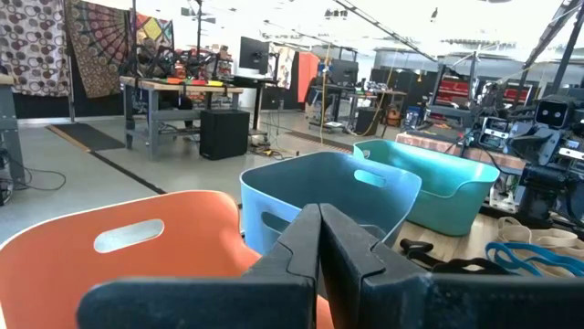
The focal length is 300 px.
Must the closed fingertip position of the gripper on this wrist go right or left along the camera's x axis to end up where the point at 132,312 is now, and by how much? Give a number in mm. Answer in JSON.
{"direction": "left", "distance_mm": 30}

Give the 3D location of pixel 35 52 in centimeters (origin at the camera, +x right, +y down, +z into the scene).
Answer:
(-348.1, -153.9, 393.7)

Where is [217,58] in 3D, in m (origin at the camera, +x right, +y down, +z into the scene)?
(-1.054, -1.506, 4.074)

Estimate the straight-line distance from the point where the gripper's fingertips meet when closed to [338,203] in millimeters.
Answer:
464

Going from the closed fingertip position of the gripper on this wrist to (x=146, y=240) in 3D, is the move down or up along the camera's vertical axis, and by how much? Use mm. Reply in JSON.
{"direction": "down", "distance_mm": 51}

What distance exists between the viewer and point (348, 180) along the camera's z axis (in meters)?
0.551

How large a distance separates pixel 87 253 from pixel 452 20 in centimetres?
559.3

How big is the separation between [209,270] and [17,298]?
156mm

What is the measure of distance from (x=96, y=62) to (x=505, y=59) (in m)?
6.355

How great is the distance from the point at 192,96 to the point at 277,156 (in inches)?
55.77

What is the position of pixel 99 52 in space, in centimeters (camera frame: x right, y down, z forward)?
(-303.7, -179.1, 458.0)

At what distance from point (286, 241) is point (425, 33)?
564.6cm

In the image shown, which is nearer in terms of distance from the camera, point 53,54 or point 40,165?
point 40,165

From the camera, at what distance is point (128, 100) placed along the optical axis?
3.552 meters

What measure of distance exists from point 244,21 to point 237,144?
2.677 meters

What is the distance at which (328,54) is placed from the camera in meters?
5.434

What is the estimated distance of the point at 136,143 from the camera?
383.8cm

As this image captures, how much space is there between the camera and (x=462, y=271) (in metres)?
0.424

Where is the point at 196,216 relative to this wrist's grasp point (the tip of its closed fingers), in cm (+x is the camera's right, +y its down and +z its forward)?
(-11.0, 3.1, 19.5)

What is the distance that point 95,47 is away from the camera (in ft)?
14.786

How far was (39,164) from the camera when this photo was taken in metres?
2.815

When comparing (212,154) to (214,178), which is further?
(212,154)

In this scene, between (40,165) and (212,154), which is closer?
(40,165)

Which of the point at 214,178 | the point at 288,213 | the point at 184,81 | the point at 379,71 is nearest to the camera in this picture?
the point at 288,213

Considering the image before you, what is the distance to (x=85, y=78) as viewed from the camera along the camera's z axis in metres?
4.502

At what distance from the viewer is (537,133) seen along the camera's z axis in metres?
0.495

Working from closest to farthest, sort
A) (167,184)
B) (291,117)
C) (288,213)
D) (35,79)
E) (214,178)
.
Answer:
(288,213), (167,184), (214,178), (35,79), (291,117)
